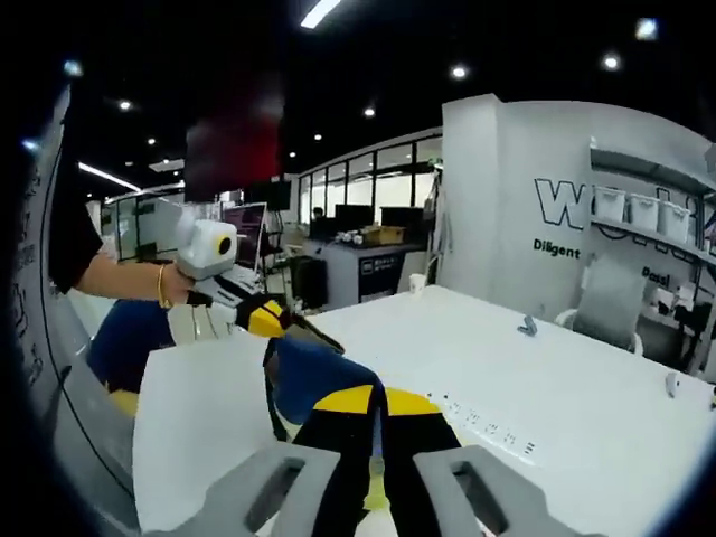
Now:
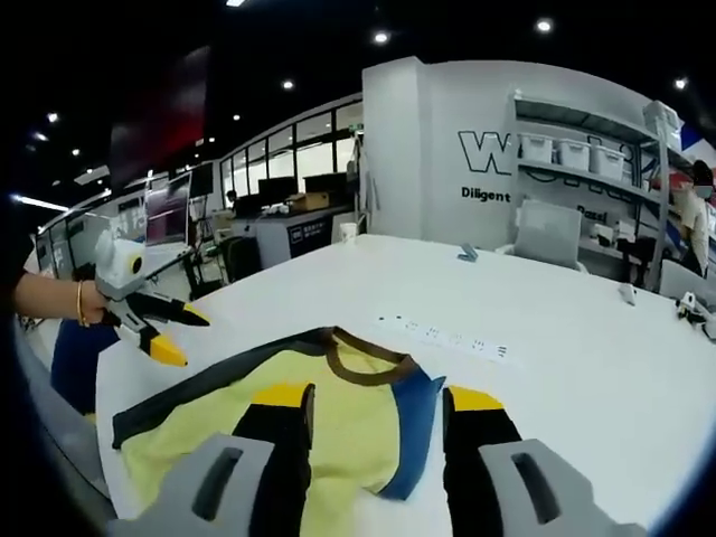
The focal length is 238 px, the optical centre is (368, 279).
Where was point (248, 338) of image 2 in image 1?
hidden
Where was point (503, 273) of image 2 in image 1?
[560, 352]
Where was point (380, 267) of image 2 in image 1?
[439, 329]
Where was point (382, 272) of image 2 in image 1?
[439, 335]
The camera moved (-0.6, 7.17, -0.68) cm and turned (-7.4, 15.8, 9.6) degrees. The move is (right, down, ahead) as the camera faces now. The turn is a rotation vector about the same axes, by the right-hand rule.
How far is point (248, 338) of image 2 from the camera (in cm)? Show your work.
Match in image 1: hidden, so can't triangulate
Depth by eye ≈ 40.4 cm
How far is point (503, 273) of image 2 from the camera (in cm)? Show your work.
Match in image 1: (560, 352)
Lens distortion: too large to triangulate
Depth by eye ≈ 63.7 cm
